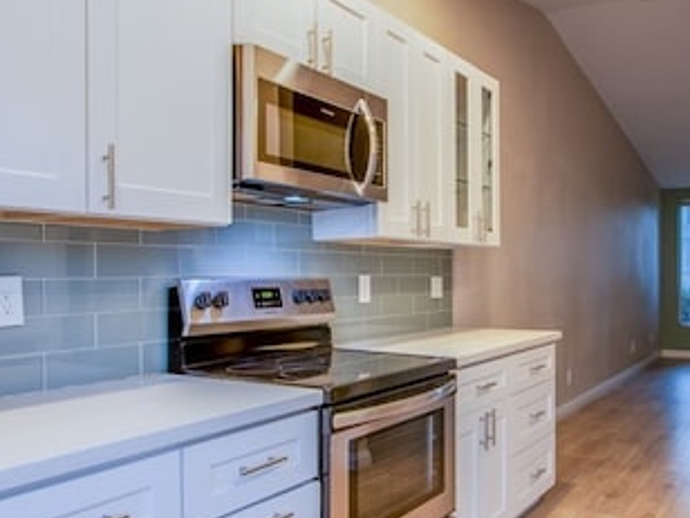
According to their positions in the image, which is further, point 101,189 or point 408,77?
point 408,77

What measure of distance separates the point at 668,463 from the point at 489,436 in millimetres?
1949

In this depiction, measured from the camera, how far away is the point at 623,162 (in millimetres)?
7372

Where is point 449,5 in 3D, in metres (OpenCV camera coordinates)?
(0.62, -1.47, 3.95)

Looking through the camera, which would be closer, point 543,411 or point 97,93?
point 97,93

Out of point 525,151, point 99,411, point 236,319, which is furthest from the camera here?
point 525,151

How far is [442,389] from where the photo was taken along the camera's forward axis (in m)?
2.28

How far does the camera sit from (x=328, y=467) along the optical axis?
1.84 metres

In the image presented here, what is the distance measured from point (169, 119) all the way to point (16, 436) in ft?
2.84

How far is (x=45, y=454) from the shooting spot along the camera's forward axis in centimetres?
126

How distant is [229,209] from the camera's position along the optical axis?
202 cm

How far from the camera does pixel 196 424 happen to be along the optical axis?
4.94ft

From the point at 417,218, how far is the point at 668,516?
1.93 metres

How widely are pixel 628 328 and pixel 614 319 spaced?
668 mm

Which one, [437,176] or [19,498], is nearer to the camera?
[19,498]

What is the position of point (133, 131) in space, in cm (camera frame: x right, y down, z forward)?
(-52, -32, 178)

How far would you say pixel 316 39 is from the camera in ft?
7.72

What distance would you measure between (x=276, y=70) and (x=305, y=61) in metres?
0.23

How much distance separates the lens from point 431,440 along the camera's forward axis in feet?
7.43

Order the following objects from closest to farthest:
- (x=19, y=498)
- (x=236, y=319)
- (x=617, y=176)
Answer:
(x=19, y=498) < (x=236, y=319) < (x=617, y=176)

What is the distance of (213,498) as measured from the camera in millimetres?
1561

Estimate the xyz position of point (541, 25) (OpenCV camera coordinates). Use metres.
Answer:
(1.52, -1.79, 5.12)

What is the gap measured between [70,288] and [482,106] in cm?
229
